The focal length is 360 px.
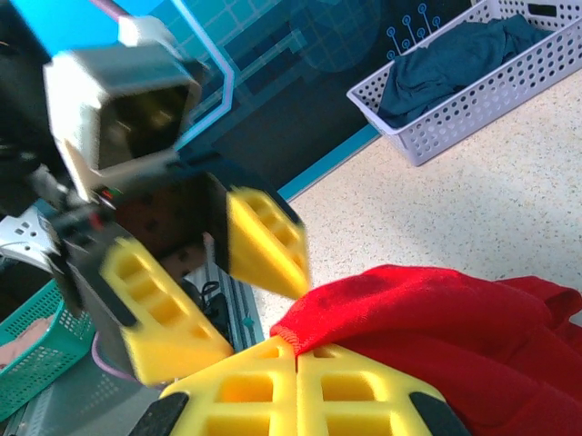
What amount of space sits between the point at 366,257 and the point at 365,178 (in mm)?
183

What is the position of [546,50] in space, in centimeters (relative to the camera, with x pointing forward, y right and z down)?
(50.3, 36.4, -24.5)

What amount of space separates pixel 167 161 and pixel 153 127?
0.121ft

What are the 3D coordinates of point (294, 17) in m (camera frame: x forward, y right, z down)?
(0.645, 0.003, -0.373)

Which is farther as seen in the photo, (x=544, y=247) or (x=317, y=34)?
(x=317, y=34)

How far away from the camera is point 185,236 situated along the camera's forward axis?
0.197m

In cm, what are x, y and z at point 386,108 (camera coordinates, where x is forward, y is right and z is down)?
(69.1, 18.2, -22.1)

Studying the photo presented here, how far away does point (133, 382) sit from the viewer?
61.4 centimetres

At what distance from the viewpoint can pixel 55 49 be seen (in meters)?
0.585

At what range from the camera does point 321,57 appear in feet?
2.270

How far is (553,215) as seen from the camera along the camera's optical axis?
1.317ft

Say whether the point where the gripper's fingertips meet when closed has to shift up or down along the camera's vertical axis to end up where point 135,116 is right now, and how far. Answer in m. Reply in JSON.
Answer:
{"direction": "up", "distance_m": 0.075}

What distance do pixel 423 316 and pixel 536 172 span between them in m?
0.456

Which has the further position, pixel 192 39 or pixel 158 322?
pixel 192 39

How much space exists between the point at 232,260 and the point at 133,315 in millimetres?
81

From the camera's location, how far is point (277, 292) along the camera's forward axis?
7.19 inches

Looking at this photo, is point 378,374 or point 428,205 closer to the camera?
point 378,374

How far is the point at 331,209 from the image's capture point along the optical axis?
63.8 cm

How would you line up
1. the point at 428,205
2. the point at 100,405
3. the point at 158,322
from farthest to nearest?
the point at 100,405 > the point at 428,205 > the point at 158,322

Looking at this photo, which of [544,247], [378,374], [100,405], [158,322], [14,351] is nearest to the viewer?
[378,374]

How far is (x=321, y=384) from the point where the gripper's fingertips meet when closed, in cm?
2.6

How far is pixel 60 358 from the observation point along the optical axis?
2.354 feet

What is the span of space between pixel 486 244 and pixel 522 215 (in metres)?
0.055

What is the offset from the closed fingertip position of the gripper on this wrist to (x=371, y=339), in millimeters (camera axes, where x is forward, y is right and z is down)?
(0, 19, -4)

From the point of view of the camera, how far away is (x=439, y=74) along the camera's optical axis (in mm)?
619

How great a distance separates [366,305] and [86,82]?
0.117m

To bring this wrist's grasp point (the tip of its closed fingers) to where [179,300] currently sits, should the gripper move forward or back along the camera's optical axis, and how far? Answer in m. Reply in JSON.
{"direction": "forward", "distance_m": 0.043}
